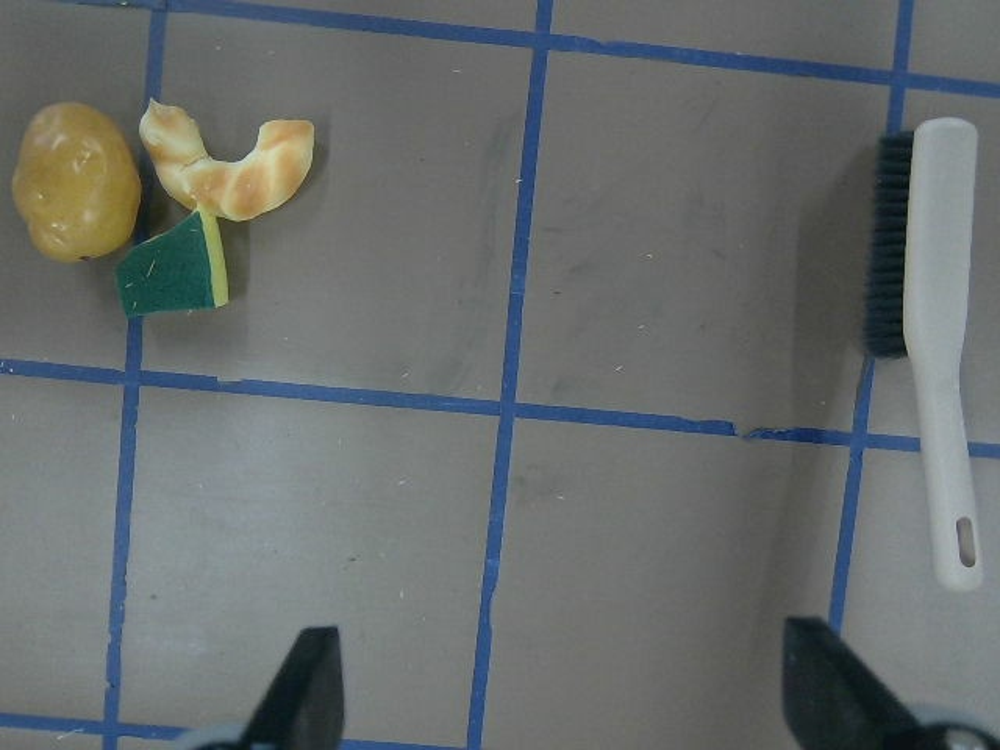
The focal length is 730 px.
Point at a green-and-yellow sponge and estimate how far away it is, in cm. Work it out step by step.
Position in the image: (175, 269)
Endpoints: (116, 271), (224, 257)
Apparent size = sqrt((224 - 116)^2 + (271 - 257)^2) = 109 px
Physical size: about 6.3 cm
Depth = focal length * physical size / apparent size = 730 * 6.3 / 109 = 42.2 cm
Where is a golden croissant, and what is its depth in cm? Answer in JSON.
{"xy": [238, 192], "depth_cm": 43.9}
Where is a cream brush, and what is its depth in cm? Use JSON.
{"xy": [939, 313], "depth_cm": 43.4}
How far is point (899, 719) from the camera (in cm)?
11.0
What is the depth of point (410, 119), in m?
0.463
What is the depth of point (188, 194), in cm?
43.9
